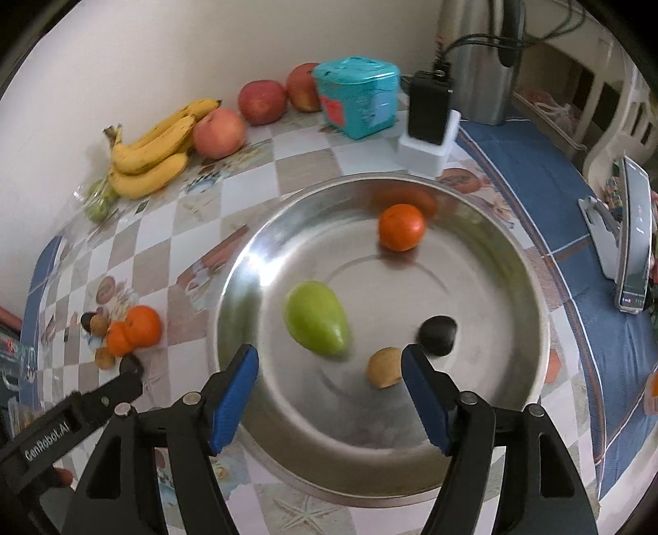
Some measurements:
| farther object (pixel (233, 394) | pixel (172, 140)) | pixel (172, 140) |
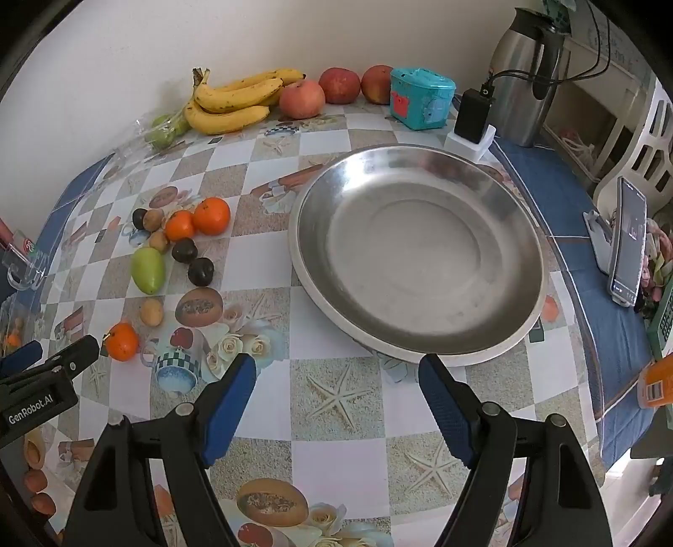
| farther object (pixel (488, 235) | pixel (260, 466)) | pixel (488, 235) |
